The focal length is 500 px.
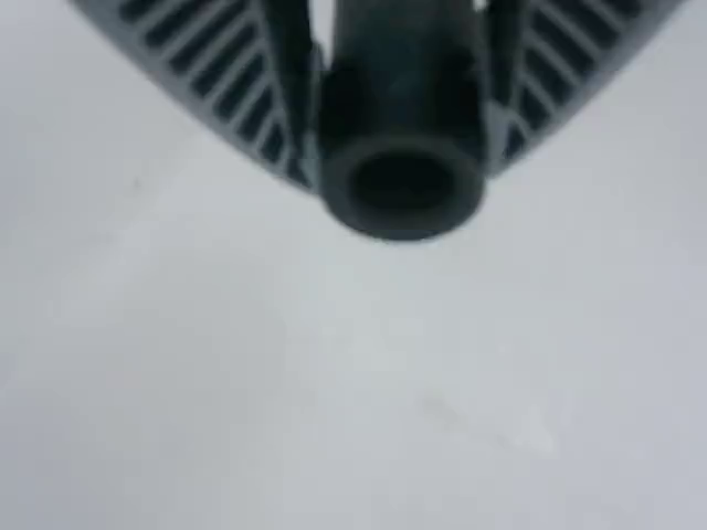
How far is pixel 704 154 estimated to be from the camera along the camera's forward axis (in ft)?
0.444

